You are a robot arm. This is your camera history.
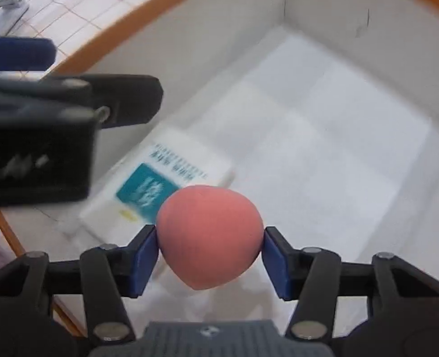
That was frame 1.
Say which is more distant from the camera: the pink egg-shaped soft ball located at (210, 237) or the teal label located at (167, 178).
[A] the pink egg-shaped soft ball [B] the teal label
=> [B]
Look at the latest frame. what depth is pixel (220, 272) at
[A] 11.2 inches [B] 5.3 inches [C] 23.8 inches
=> [B]
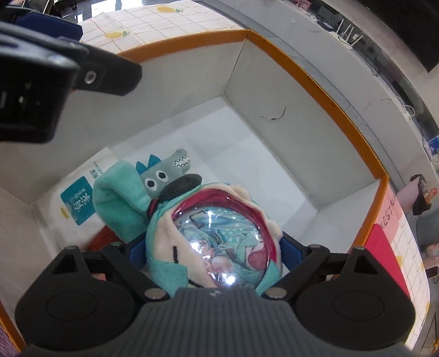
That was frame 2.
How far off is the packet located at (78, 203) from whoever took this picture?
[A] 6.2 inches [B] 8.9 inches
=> [A]
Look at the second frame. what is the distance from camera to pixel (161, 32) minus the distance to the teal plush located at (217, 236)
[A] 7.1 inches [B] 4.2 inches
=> [A]
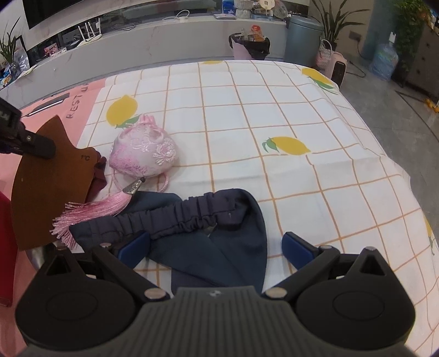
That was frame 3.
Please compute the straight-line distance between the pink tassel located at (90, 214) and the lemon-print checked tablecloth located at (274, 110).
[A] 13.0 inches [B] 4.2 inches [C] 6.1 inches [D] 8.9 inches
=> [D]
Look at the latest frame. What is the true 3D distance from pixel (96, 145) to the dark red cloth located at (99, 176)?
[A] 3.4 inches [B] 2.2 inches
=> [B]
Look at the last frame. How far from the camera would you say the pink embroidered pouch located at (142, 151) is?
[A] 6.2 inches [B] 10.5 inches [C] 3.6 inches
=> [A]
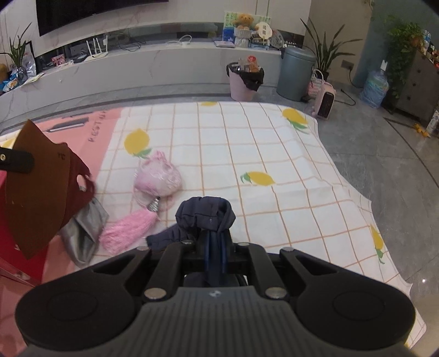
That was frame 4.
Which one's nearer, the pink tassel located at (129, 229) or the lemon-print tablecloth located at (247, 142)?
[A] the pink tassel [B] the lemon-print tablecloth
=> [A]
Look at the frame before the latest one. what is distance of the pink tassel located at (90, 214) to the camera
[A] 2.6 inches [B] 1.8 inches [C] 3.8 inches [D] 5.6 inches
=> [D]
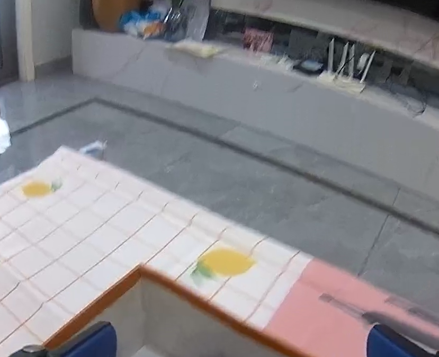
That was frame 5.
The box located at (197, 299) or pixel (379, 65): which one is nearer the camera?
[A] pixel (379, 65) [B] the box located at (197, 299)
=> [B]
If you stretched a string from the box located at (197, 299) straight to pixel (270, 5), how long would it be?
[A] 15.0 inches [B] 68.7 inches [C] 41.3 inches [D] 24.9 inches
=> [B]
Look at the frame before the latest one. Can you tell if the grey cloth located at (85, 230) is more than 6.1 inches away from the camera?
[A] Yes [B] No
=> [A]
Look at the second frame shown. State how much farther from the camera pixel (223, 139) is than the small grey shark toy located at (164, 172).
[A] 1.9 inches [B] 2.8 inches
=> [B]
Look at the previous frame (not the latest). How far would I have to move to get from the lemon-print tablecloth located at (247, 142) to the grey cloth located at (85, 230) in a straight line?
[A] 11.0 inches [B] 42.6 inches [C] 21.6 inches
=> [A]
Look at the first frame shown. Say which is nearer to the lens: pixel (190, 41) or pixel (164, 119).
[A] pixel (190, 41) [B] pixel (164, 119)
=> [A]
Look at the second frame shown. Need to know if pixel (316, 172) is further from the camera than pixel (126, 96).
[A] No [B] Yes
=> [B]
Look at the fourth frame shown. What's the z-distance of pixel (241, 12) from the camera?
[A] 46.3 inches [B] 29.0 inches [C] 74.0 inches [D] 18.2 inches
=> [A]
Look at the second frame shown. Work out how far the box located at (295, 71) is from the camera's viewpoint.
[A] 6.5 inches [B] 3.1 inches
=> [A]
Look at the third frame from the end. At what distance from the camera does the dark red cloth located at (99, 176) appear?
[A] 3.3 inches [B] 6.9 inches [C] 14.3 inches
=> [B]
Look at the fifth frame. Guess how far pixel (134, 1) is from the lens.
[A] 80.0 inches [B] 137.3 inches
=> [A]
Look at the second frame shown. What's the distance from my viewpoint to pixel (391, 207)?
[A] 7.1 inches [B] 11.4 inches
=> [B]
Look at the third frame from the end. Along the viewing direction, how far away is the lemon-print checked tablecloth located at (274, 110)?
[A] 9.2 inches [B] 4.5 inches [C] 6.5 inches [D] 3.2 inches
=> [A]
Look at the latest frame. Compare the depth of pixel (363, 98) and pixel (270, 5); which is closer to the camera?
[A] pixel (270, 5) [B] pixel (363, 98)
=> [B]
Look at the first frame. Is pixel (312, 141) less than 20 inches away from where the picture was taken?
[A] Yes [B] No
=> [A]
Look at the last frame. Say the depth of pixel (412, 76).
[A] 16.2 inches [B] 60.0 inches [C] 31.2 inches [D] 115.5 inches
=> [B]
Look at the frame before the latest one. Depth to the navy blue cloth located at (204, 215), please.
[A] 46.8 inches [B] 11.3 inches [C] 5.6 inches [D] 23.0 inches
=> [C]
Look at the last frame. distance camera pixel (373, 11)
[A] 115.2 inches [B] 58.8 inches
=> [B]
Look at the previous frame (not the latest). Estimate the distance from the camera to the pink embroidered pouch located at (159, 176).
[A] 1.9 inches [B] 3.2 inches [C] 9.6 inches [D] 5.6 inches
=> [C]
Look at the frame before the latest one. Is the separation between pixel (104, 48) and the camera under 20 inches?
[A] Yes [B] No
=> [B]
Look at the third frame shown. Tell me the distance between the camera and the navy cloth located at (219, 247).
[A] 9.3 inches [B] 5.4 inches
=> [B]
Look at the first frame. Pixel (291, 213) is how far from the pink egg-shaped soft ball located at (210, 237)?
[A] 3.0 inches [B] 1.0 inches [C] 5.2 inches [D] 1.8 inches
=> [C]
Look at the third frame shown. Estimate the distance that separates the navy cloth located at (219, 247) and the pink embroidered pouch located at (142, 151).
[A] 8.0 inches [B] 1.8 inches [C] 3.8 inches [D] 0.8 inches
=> [C]
